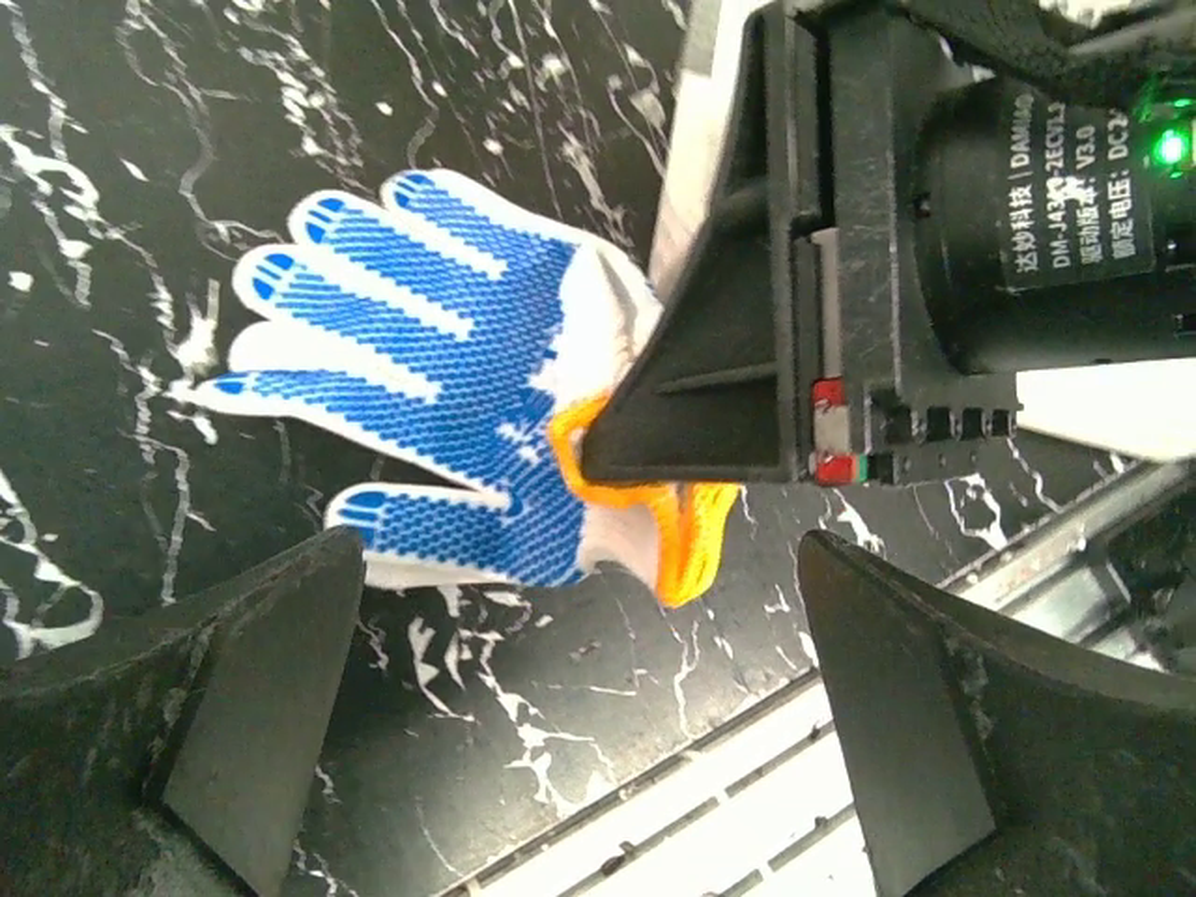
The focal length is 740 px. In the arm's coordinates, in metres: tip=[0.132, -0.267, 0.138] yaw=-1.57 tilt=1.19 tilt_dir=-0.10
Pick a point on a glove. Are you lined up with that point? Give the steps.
Glove: at (445, 327)
Where the gripper would land, going straight down: (494, 609)
Offset right in the picture ≈ -0.026 m
Offset up in the picture ≈ 0.100 m
Picture right, in the arm's axes = (cos(yaw), sin(yaw)) = (cos(-1.57), sin(-1.57)) = (0.001, -1.000)
Picture up, in the arm's axes = (-sin(yaw), cos(yaw)) = (1.000, 0.001)
Move = offset right × picture right + offset up × picture up = -0.026 × (0.001, -1.000) + 0.100 × (1.000, 0.001) = (0.100, 0.026) m
Target = tip + move = (0.132, -0.267) + (0.100, 0.026) = (0.232, -0.241) m
Length of the move = √(0.100² + 0.026²) = 0.103 m
Lined up (within 0.02 m)? 0.103 ≥ 0.02, so no
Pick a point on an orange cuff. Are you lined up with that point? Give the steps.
Orange cuff: at (692, 512)
Where the gripper would land, going straight down: (494, 609)
Offset right in the picture ≈ 0.037 m
Offset up in the picture ≈ 0.017 m
Picture right, in the arm's axes = (cos(yaw), sin(yaw)) = (cos(-1.57), sin(-1.57)) = (0.001, -1.000)
Picture up, in the arm's axes = (-sin(yaw), cos(yaw)) = (1.000, 0.001)
Move = offset right × picture right + offset up × picture up = 0.037 × (0.001, -1.000) + 0.017 × (1.000, 0.001) = (0.017, -0.037) m
Target = tip + move = (0.132, -0.267) + (0.017, -0.037) = (0.149, -0.304) m
Length of the move = √(0.017² + (-0.037)²) = 0.041 m
Lined up (within 0.02 m)? 0.041 ≥ 0.02, so no
